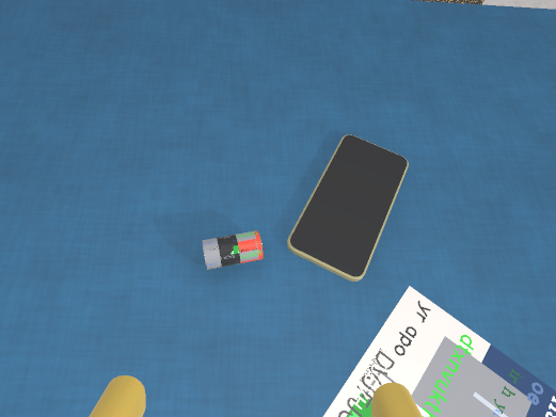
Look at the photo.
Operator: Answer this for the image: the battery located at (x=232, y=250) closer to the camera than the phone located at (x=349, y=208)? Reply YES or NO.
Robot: YES
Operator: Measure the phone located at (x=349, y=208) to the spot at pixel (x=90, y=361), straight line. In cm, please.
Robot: about 26 centimeters
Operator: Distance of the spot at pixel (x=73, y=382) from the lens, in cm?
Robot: about 30 centimeters
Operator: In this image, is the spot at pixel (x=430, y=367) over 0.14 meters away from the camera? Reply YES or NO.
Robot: YES
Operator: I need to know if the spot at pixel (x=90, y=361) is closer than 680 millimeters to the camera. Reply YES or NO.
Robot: YES
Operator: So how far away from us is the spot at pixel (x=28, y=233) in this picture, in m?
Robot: about 0.36 meters
